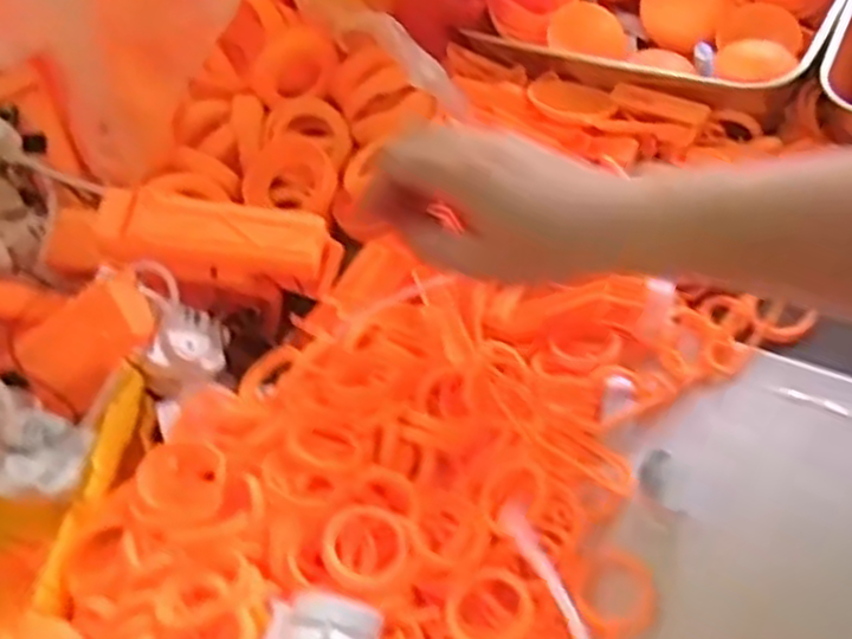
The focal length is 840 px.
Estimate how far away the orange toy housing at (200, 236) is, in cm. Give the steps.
Edges: (94, 223), (328, 262)
Physical span ~ 12.2 cm
Apparent span = sqrt((328 - 94)**2 + (262 - 223)**2) = 237 px
Depth = focal length * physical span / apparent span = 840 * 12.2 / 237 = 43.2 cm
